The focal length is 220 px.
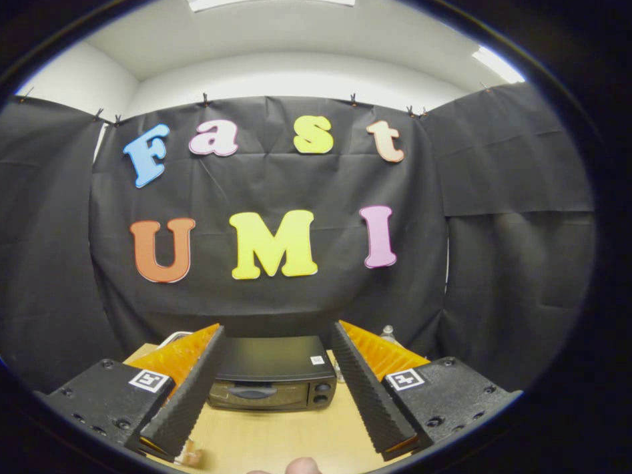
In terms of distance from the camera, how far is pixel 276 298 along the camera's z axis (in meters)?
0.822

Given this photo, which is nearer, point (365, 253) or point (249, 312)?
point (249, 312)

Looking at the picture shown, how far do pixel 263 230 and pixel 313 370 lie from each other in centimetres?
62.0

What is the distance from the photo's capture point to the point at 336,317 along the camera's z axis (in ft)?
2.866

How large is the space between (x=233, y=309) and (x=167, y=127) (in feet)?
3.558

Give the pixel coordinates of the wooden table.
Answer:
(274,438)

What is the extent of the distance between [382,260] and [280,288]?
46.9 cm

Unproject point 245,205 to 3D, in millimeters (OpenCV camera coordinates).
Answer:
(-283, -148, 837)

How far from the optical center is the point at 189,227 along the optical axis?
0.763m

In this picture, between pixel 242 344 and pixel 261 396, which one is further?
pixel 242 344

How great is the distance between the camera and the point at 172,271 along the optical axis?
71.8 centimetres

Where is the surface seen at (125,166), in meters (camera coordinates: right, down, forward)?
(-0.919, -0.425, 0.689)

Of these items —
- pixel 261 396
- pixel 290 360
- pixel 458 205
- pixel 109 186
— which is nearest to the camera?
pixel 261 396

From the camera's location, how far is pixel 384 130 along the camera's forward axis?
39.57 inches

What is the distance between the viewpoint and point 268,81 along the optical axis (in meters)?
0.910

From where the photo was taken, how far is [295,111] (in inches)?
36.43

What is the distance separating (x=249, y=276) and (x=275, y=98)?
104.4 centimetres

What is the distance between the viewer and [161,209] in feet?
2.417
